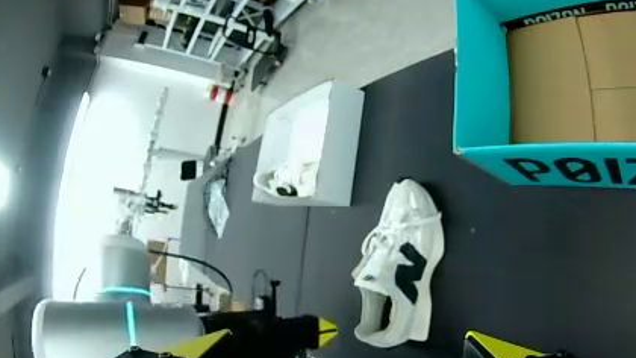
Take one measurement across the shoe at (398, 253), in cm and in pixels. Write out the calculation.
True span ≈ 27.9 cm
Opposite edges: (382, 346), (412, 180)
Span in the image = √((412 − 382)² + (346 − 180)²) = 169 px
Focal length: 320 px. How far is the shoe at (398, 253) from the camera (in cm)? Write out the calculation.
Depth = focal length × true span ÷ span in the image = 320 × 27.9 ÷ 169 = 52.8 cm
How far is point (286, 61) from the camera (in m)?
3.331
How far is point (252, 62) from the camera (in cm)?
448.1
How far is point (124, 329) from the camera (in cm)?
23.9
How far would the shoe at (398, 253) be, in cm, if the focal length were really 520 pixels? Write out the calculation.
Depth = focal length × true span ÷ span in the image = 520 × 27.9 ÷ 169 = 85.8 cm
